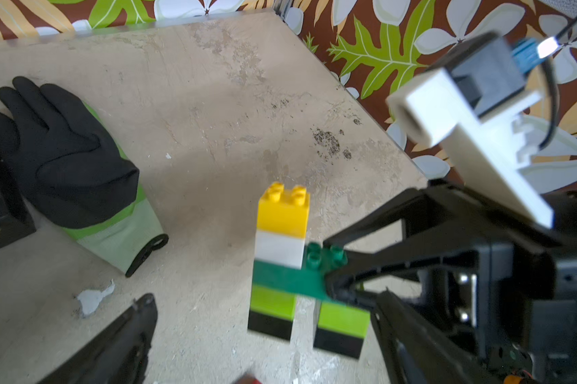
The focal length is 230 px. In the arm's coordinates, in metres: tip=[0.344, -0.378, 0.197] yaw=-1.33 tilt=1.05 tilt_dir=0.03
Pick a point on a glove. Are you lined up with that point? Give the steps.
Glove: pixel (75, 175)
Spot straight below the gripper: (212, 318)
Error right in the image ≈ -0.159 m
Error up in the image ≈ 0.120 m
Image right, in the arm's axes = (cos(yaw), sin(yaw)) = (cos(-1.33), sin(-1.33)) = (0.238, -0.971)
Image up, in the arm's axes = (-sin(yaw), cos(yaw)) = (0.971, 0.238)
Move = error right × image right + error up × image up = -0.159 × (0.238, -0.971) + 0.120 × (0.971, 0.238) = (0.079, 0.183) m
Target = tip + move = (0.344, -0.378) + (0.079, 0.183) = (0.423, -0.195) m
Length of the move = √(0.079² + 0.183²) = 0.199 m
Lined up (within 0.02 m)? 0.199 ≥ 0.02, so no
